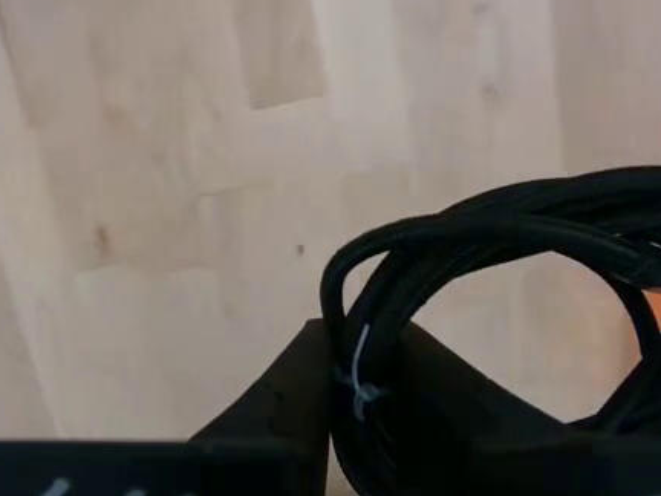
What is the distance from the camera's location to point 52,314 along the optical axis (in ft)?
1.07

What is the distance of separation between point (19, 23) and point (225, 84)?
0.428 feet

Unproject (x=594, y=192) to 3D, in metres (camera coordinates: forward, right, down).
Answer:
(0.090, 0.046, -0.010)

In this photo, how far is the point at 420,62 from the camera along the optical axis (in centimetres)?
30.3

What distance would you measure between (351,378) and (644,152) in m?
0.31

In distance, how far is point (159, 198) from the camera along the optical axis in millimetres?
313

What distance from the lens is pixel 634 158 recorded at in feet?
1.05

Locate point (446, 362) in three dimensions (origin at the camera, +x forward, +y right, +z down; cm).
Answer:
(8.2, 1.9, 1.9)

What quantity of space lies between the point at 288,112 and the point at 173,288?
0.449 ft

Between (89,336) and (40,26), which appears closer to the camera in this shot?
(40,26)

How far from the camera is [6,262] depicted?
0.32 metres

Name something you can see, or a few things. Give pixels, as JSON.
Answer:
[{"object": "black coiled cable", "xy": [543, 296]}]

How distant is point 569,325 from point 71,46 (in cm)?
36.6

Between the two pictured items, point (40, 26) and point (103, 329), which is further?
point (103, 329)

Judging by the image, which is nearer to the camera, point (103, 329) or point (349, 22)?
point (349, 22)

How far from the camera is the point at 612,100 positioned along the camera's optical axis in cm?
31.2

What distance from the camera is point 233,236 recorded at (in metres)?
0.32

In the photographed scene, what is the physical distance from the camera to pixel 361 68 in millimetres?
303
